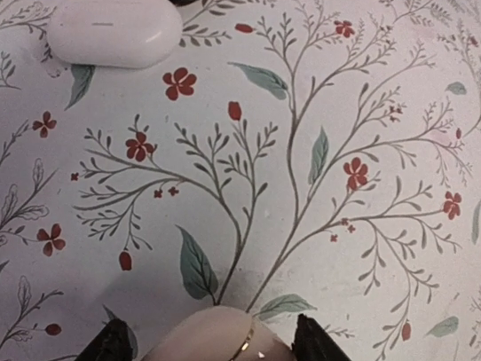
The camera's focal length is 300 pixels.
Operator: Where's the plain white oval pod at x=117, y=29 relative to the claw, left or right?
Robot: left
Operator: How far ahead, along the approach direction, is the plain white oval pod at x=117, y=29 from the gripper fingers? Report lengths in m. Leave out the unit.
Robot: 0.070
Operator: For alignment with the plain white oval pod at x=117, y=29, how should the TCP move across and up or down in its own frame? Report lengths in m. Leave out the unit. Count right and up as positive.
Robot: [-0.041, 0.097]
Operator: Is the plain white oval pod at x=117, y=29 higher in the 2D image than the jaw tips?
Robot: yes
